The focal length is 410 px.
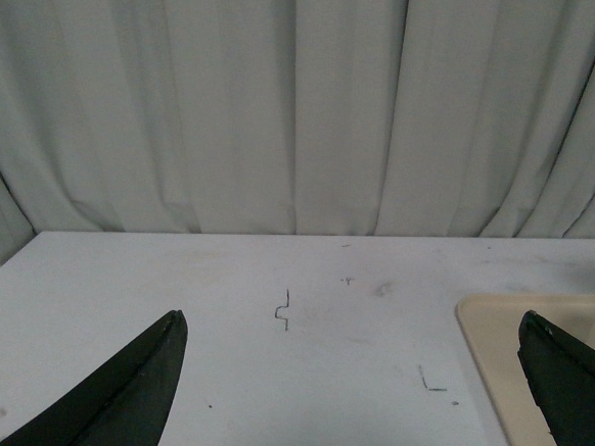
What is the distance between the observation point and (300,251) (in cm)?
58.0

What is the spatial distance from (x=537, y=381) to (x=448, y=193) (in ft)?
1.624

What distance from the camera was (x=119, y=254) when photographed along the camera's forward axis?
578 mm

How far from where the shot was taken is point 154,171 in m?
0.548

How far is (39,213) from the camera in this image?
60.7cm

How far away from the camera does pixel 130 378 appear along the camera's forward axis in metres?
0.075

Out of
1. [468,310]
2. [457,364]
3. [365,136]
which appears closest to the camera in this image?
[457,364]

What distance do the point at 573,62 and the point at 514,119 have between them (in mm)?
83

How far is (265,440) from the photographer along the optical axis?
1.121 ft

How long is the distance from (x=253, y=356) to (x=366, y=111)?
30.7cm

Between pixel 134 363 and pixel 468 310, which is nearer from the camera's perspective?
pixel 134 363

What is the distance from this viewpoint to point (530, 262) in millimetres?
556

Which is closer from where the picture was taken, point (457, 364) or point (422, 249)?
point (457, 364)

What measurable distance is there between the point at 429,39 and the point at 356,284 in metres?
0.296

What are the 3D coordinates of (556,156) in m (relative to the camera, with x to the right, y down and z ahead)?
(0.341, -0.088, 0.526)

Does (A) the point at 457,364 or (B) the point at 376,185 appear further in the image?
(B) the point at 376,185

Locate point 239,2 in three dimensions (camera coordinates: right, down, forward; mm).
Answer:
(-60, -230, 428)

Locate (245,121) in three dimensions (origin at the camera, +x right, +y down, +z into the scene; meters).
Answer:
(-0.063, -0.123, 0.501)

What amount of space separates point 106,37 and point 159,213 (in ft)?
0.783

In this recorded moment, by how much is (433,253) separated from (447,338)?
16.3 cm

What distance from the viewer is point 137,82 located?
0.479 metres

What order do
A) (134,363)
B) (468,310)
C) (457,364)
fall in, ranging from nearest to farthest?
1. (134,363)
2. (457,364)
3. (468,310)

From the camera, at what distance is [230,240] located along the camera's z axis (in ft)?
1.983
